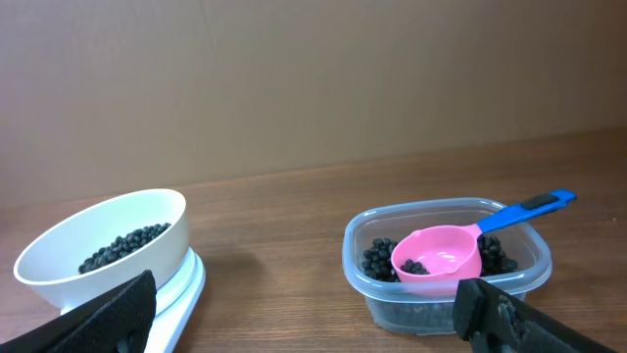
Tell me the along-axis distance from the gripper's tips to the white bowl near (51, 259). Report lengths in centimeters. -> 20.2 cm
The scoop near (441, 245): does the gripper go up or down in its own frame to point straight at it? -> down
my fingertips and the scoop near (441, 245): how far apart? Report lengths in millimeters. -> 229 mm
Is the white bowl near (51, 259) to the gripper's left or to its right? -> left
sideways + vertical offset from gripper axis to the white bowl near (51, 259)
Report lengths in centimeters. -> left by 28.5 cm, then down by 15.5 cm
